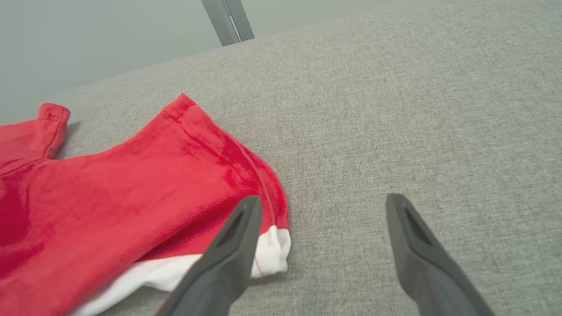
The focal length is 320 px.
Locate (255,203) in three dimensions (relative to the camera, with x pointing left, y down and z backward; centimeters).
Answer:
(0.8, 1.5, -10.3)

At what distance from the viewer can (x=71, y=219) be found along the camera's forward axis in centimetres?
19.9

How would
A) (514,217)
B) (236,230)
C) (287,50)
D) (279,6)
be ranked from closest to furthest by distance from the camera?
(236,230) → (514,217) → (287,50) → (279,6)

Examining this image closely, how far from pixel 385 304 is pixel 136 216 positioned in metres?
0.140

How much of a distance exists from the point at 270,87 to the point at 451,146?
14.3 centimetres

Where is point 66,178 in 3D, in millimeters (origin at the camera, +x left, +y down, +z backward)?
(139, 14, -217)

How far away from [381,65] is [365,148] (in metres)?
0.089

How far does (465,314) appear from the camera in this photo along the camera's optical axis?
0.193 feet

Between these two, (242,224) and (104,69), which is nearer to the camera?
(242,224)

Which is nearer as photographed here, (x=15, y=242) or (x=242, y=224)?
(x=242, y=224)

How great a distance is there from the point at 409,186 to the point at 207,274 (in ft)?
0.352

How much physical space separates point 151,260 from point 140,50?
68.7 centimetres

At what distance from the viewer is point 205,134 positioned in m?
0.201

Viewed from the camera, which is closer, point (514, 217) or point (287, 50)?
point (514, 217)

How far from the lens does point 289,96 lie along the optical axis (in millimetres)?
234

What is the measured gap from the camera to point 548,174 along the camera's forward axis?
0.129 m

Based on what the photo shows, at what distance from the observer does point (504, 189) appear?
0.131 m

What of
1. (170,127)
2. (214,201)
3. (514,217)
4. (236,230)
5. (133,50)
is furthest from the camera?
(133,50)

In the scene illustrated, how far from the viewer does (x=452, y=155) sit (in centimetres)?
15.2

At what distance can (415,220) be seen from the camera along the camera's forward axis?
0.286ft

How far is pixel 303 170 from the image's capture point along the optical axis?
0.577 ft

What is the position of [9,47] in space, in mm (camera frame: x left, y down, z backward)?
(597, -243, -753)

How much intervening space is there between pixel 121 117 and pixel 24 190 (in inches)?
3.93
